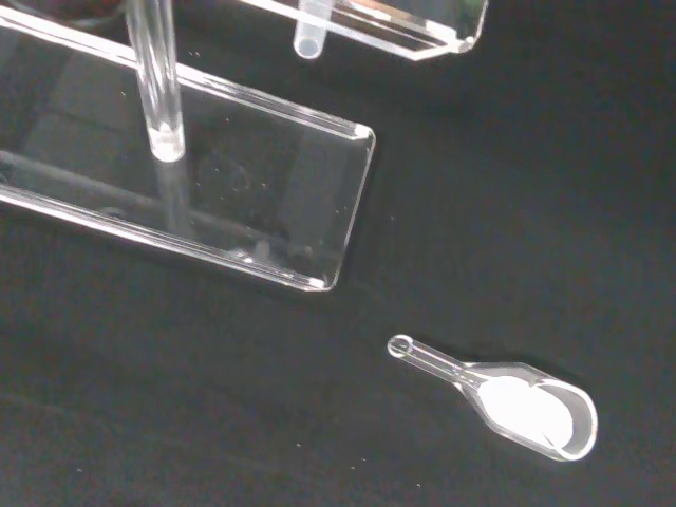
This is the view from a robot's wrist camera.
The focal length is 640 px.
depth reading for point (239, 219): 12.7 inches.
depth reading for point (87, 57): 13.2 inches.
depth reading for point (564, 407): 12.5 inches.
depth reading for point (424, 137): 14.1 inches.
